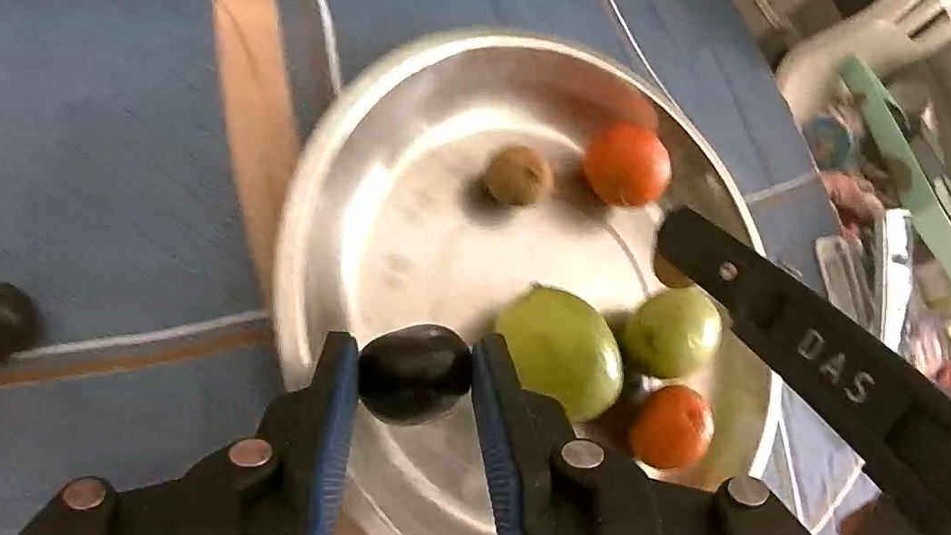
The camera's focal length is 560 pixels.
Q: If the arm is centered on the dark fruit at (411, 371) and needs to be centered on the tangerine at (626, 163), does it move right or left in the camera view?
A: right
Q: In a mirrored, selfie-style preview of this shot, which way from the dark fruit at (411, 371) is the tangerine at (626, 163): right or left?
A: left
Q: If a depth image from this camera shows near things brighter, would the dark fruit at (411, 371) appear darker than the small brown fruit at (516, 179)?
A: no
